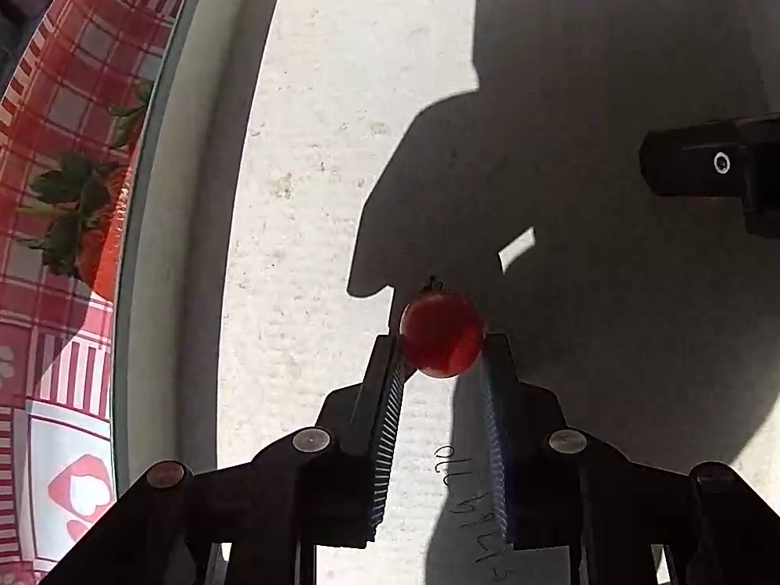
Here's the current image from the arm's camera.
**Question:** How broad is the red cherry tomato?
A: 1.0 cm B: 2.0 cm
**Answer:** B

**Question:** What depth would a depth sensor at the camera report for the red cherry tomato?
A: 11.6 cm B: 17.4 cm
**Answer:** A

